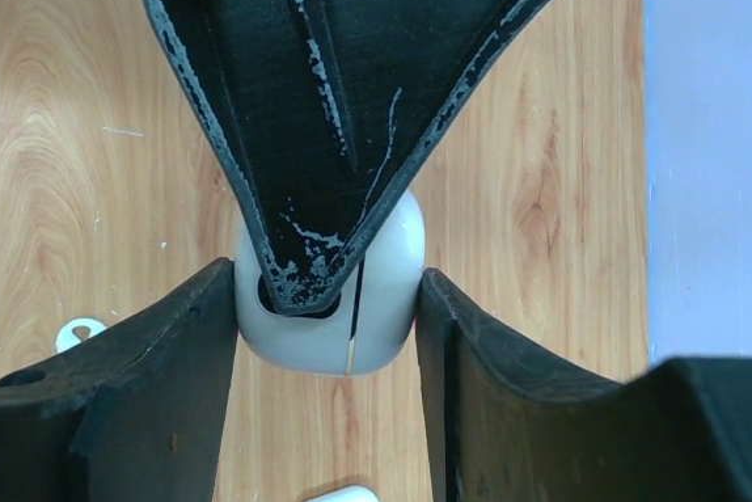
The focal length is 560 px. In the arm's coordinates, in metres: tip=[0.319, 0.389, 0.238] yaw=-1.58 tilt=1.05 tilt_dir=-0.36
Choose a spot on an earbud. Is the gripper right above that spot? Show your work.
Earbud: at (345, 341)
Spot straight below the gripper: (155, 263)
Offset right in the image ≈ -0.003 m
Offset up in the image ≈ -0.015 m
Image right, in the arm's axes = (cos(yaw), sin(yaw)) = (cos(-1.58), sin(-1.58)) = (-0.009, -1.000)
Image up, in the arm's axes = (-sin(yaw), cos(yaw)) = (1.000, -0.009)
Move = offset right · image right + offset up · image up = -0.003 · (-0.009, -1.000) + (-0.015) · (1.000, -0.009) = (-0.015, 0.003) m
Goal = tip + move = (0.319, 0.389) + (-0.015, 0.003) = (0.304, 0.392) m
Length of the move = √((-0.015)² + 0.003²) = 0.015 m
Lined up (within 0.02 m)? 0.015 < 0.02, so yes
